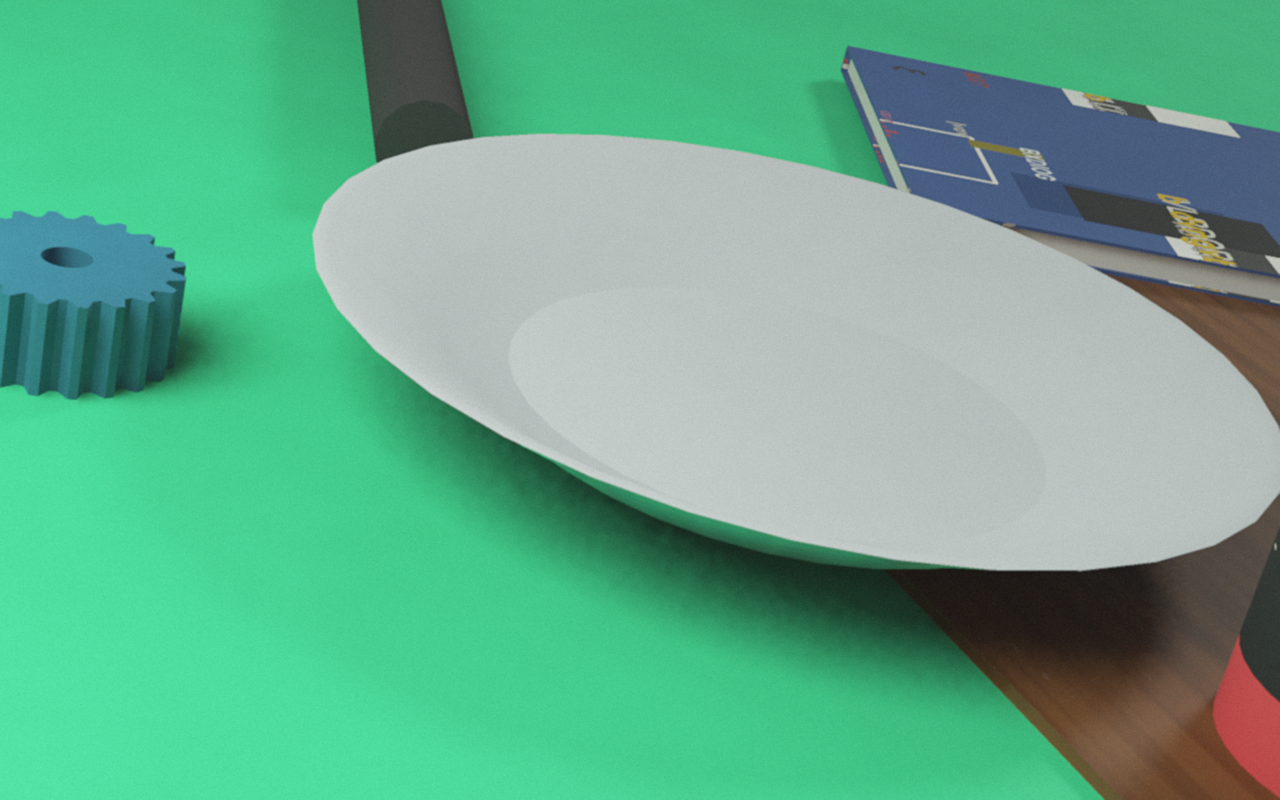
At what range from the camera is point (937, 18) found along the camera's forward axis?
2.800 ft

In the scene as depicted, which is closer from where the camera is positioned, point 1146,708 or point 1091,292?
point 1146,708

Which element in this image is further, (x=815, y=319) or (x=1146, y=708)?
(x=815, y=319)

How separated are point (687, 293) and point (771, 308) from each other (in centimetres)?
2.0

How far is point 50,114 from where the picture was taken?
55.9cm

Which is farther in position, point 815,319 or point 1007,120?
point 1007,120

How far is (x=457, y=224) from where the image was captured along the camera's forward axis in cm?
49.9

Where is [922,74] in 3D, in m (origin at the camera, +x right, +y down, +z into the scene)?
(0.092, -0.106, 0.727)

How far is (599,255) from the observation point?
52.1 cm

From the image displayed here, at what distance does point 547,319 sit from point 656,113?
0.19 meters

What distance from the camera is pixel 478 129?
619 millimetres

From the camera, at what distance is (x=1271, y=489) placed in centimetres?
43.8

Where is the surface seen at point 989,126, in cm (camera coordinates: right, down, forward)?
(10.7, -8.4, 68.8)

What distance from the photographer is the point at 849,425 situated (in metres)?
0.47

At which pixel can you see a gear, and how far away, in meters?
(85, 306), 0.417 meters

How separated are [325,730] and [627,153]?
0.23 meters

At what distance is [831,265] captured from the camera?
0.54 m

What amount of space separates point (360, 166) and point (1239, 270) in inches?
9.48
